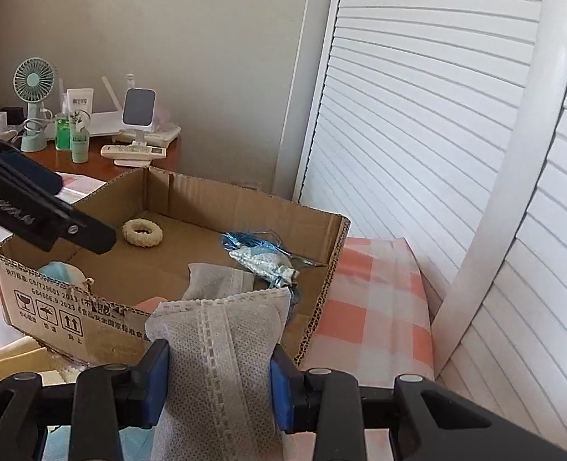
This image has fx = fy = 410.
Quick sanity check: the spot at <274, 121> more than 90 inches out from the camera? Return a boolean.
False

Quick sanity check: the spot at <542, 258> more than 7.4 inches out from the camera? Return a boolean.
True

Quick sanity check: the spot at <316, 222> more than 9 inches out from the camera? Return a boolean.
True

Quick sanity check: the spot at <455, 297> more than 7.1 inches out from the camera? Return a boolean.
True

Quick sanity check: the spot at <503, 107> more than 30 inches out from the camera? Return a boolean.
False

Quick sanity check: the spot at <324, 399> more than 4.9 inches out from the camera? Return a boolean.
False

